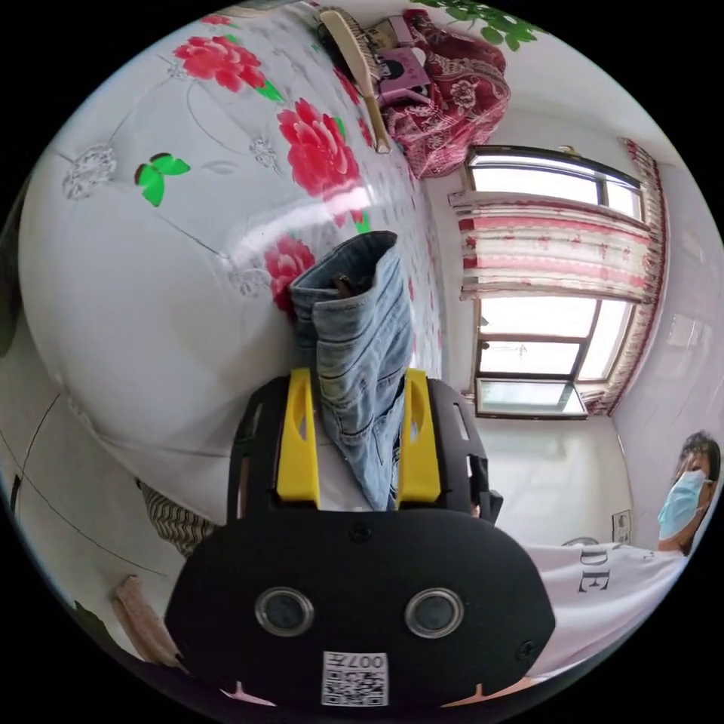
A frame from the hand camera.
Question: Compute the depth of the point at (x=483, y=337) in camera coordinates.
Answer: about 2.04 m

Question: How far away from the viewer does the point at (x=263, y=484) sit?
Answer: about 0.06 m

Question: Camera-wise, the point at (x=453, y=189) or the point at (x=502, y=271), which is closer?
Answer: the point at (x=453, y=189)

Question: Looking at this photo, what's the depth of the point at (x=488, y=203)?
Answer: about 1.05 m

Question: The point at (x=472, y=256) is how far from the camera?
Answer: about 1.36 m

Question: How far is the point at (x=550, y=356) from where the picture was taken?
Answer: about 1.85 m

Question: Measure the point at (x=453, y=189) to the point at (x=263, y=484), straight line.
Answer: about 1.78 m

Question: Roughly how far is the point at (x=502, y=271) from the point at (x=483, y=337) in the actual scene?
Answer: about 0.84 m

